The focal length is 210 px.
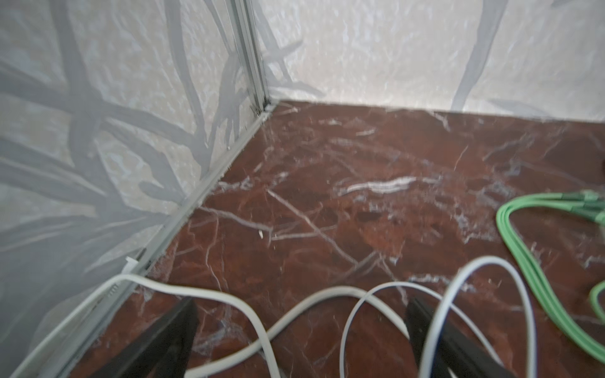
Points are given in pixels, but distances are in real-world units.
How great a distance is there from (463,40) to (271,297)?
0.433 m

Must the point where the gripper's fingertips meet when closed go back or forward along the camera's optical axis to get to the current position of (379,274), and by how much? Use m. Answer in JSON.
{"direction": "forward", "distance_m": 0.102}

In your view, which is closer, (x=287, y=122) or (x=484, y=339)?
(x=484, y=339)

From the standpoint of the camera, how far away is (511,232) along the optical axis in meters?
0.206

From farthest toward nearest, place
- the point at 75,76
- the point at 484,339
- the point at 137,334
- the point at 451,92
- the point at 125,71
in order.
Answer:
1. the point at 451,92
2. the point at 125,71
3. the point at 75,76
4. the point at 137,334
5. the point at 484,339

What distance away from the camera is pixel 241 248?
0.750 feet

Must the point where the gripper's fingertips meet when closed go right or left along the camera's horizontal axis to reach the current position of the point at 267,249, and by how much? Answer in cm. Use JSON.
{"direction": "left", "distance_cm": 3.5}

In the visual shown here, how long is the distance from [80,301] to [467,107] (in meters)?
0.623

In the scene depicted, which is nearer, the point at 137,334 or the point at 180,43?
the point at 137,334

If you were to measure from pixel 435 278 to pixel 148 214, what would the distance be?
1.168 feet

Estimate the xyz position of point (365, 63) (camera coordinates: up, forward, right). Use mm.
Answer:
(213, 389, 118)

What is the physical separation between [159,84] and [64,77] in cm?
9.7

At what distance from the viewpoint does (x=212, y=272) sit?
0.214 meters

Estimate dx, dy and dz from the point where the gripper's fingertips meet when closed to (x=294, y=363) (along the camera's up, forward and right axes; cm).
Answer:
(-7.3, 6.6, -0.4)

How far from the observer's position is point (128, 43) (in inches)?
9.73

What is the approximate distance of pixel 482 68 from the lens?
1.115ft

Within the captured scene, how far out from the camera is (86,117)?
0.733ft

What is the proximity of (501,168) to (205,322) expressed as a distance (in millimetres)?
367

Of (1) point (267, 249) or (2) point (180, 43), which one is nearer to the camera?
(1) point (267, 249)

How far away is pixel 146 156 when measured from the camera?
0.939 feet

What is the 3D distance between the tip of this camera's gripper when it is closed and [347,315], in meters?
0.104

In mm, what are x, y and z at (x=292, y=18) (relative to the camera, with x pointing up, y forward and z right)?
(284, 380, -17)

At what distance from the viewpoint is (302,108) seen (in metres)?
0.417

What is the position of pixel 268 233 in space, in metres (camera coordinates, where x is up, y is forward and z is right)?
(-0.047, 0.238, -0.037)

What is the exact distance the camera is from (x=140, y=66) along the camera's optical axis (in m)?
0.262

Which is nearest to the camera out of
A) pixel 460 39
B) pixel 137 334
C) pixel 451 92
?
pixel 137 334

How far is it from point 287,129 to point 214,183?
0.151m
